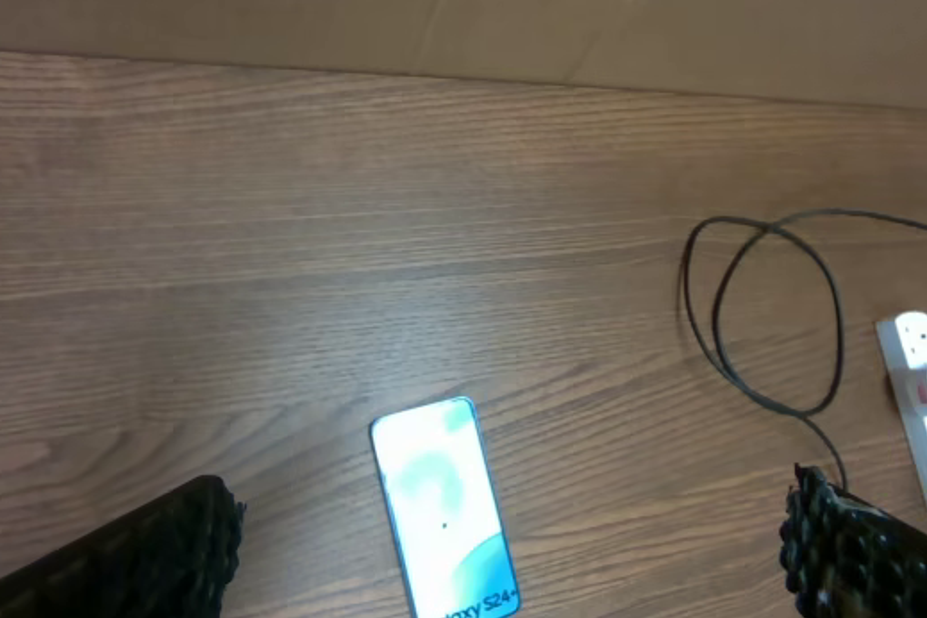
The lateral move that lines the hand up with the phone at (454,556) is 4.4 centimeters left.
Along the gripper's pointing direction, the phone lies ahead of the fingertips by 21.4 centimeters.
